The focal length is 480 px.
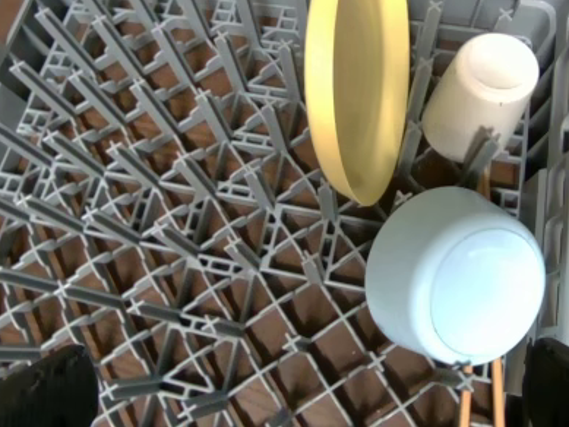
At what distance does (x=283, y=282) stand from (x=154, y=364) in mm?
121

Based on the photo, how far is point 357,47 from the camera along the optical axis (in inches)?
13.35

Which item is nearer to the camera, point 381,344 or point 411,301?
point 411,301

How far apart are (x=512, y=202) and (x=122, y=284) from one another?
331mm

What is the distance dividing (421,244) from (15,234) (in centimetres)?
35.3

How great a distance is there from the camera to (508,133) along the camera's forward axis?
0.343 meters

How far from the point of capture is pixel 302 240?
39.5 centimetres

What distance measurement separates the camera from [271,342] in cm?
37.9

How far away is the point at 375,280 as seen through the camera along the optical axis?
0.300 metres

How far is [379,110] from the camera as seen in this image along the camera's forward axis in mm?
369

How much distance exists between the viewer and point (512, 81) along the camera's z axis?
0.308 m

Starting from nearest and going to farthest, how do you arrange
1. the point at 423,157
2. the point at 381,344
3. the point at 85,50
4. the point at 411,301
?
the point at 411,301
the point at 381,344
the point at 423,157
the point at 85,50

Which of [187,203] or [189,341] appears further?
[187,203]

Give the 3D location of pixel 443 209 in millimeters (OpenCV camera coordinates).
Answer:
(98, -2, 287)

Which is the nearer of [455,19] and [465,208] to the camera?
[465,208]

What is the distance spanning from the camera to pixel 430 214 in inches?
11.35

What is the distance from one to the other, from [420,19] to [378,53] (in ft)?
0.341

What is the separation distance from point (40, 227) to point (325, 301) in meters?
0.260

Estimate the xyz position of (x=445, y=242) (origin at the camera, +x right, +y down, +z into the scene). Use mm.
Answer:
(93, 16, 271)

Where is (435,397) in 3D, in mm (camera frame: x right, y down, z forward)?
(113, 137, 353)

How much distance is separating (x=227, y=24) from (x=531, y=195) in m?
0.317

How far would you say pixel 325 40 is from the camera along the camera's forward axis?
0.246 m

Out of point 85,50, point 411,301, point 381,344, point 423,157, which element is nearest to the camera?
point 411,301
